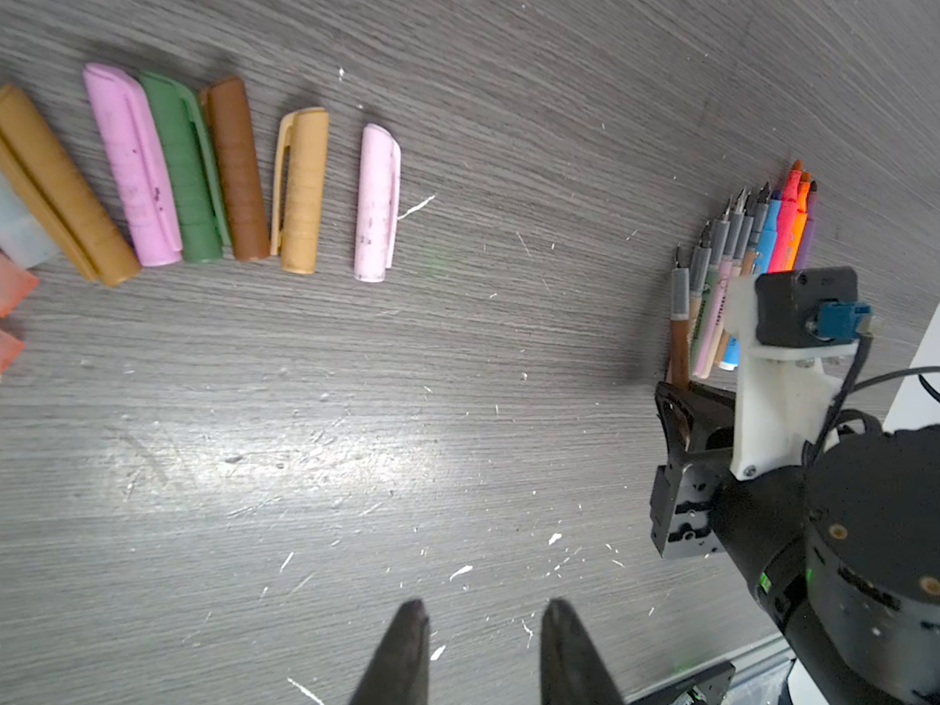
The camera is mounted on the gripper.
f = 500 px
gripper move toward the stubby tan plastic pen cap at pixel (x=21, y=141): 13.4 centimetres left / 7.4 centimetres up / 9.4 centimetres forward.
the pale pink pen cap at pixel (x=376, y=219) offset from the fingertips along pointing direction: 14.7 centimetres.
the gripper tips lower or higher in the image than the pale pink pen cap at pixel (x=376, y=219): Lower.
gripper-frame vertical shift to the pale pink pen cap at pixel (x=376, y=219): 4.1 centimetres up.
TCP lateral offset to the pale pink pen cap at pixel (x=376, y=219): 4.1 centimetres left.
